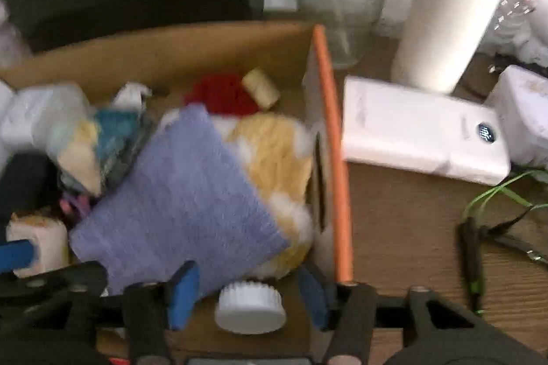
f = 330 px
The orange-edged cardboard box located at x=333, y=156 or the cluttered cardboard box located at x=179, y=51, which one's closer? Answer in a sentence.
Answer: Of the orange-edged cardboard box located at x=333, y=156 and the cluttered cardboard box located at x=179, y=51, the one nearer the lens is the orange-edged cardboard box.
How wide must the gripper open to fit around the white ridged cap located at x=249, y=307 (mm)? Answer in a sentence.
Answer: The true width of the white ridged cap located at x=249, y=307 is 38 mm.
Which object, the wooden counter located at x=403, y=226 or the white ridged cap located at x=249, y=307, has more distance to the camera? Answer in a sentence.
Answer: Given the wooden counter located at x=403, y=226 and the white ridged cap located at x=249, y=307, the farther one from the lens is the wooden counter.
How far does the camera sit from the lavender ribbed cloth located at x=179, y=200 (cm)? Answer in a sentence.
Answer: The distance from the camera to the lavender ribbed cloth located at x=179, y=200 is 18.4 cm.
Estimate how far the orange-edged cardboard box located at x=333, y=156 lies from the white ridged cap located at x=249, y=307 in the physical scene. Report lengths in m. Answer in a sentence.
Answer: Measured point to point, the white ridged cap located at x=249, y=307 and the orange-edged cardboard box located at x=333, y=156 are 0.091 m apart.
